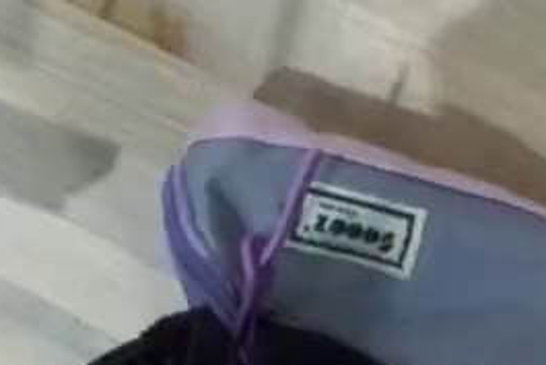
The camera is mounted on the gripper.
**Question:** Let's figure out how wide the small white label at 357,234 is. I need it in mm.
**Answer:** 20 mm

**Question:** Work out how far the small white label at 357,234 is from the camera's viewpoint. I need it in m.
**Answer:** 0.216 m

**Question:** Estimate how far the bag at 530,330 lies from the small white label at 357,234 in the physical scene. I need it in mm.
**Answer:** 56 mm

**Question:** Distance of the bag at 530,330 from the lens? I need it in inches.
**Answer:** 8.4 in

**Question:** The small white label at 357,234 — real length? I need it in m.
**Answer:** 0.036 m

